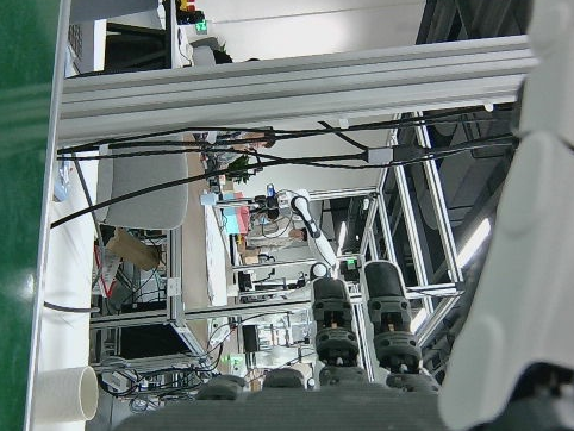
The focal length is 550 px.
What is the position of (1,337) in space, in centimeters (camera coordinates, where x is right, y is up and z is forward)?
(-13.3, -5.7, 25.5)

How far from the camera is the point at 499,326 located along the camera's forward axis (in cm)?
7.3

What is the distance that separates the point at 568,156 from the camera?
0.239ft

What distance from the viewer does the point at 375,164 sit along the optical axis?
615mm

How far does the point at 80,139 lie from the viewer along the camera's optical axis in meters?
0.532

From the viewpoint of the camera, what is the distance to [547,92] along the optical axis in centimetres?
7.8

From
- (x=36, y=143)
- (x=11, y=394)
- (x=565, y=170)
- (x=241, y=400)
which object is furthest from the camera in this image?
(x=36, y=143)

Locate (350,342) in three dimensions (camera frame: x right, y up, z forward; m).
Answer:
(0.029, -0.057, 0.246)

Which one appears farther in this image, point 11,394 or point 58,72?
point 58,72

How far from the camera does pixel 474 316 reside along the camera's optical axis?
0.078 metres

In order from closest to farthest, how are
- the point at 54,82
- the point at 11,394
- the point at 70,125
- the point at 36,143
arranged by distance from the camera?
the point at 11,394 < the point at 36,143 < the point at 54,82 < the point at 70,125

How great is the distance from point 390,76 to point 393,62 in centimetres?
1.7

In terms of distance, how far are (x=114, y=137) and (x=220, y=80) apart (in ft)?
0.380

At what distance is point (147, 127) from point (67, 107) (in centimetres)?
7.7

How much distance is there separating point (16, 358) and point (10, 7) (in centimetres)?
18.8

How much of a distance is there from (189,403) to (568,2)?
0.340 feet

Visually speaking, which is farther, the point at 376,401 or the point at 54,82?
the point at 54,82

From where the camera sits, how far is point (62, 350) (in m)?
0.995

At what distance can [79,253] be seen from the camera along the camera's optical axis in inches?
44.18

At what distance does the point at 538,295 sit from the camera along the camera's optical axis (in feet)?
0.231

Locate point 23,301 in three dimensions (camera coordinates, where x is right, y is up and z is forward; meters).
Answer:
(-0.134, -0.044, 0.279)

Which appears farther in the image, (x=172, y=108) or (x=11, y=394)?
(x=172, y=108)

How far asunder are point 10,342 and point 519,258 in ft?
0.839
